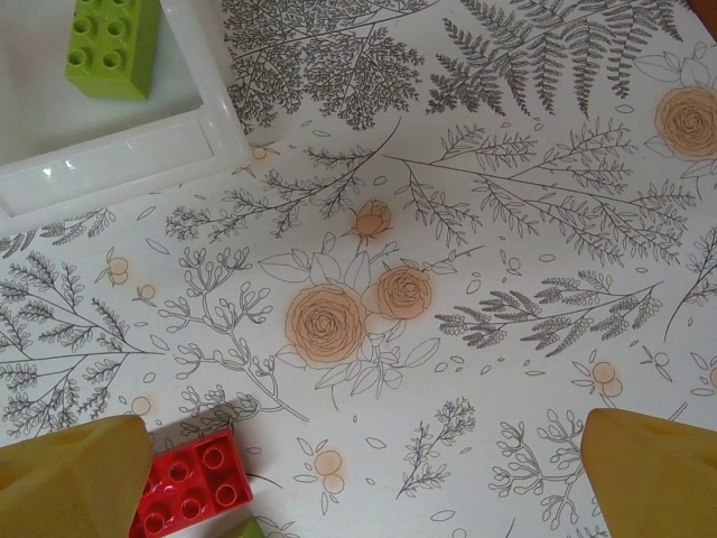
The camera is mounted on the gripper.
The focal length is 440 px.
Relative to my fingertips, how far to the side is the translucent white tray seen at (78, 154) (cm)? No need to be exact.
12 to the left
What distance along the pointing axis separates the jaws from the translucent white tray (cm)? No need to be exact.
11
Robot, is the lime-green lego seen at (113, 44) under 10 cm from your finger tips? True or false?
False
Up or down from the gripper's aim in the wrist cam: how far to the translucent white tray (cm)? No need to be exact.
4 up
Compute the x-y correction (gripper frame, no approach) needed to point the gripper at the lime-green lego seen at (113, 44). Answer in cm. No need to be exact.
12 to the left and 8 up
